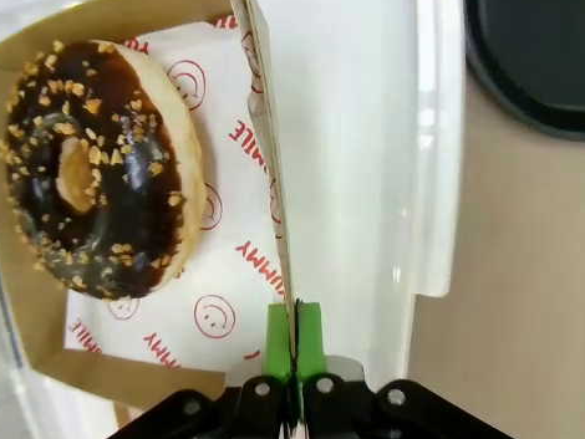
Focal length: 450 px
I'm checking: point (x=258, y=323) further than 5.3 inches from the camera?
yes
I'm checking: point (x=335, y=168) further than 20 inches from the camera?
no
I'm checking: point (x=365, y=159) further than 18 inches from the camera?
no
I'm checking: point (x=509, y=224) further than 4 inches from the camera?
yes
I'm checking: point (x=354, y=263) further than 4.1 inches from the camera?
yes
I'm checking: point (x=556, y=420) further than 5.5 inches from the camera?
yes
